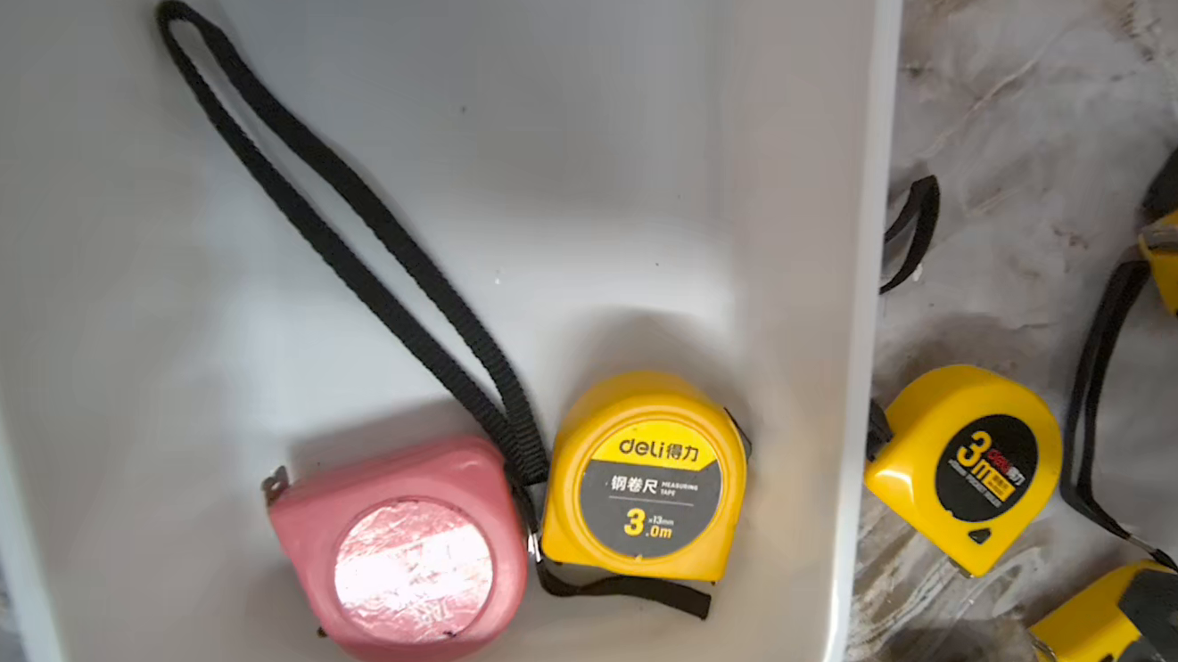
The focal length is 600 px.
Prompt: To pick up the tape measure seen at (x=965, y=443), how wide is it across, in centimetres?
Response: Approx. 5.9 cm

